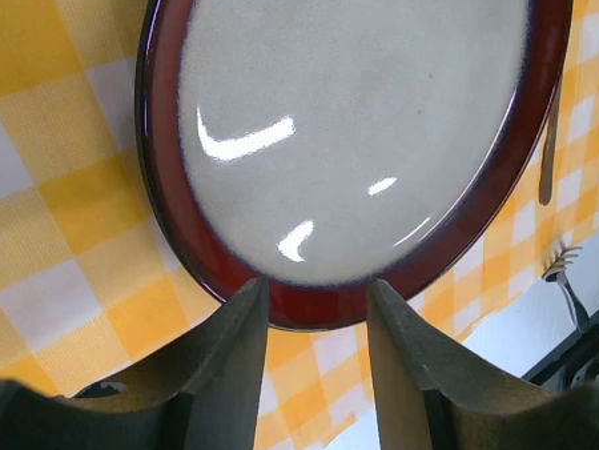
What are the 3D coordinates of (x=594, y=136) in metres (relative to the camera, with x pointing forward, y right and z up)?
(0.332, 0.193, 0.058)

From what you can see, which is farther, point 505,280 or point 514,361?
point 514,361

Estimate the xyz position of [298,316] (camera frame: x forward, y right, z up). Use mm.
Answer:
(217, 0, -38)

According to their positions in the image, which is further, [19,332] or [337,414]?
[337,414]

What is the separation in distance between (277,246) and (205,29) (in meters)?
0.09

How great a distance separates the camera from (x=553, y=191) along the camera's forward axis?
331mm

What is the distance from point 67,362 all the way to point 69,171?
2.72 inches

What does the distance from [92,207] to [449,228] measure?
17.0 cm

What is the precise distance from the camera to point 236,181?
18.4cm

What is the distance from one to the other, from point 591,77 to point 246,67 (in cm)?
23.4

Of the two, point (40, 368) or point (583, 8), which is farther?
point (583, 8)

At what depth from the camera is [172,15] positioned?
140 millimetres

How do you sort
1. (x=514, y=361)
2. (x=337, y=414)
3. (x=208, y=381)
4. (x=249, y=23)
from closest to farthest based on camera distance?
(x=208, y=381), (x=249, y=23), (x=337, y=414), (x=514, y=361)

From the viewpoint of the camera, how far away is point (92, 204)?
16.4 cm

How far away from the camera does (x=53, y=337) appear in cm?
17.5

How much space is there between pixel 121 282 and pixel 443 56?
0.15m

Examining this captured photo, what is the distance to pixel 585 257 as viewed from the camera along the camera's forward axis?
1.368 ft

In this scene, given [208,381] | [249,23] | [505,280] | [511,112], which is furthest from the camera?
[505,280]

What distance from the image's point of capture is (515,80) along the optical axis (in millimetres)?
246

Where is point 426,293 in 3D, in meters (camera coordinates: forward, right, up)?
(0.295, 0.073, -0.039)

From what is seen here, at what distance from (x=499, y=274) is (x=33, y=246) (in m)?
0.28

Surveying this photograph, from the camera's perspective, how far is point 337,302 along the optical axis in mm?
233

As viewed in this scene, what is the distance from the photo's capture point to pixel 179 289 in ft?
0.64
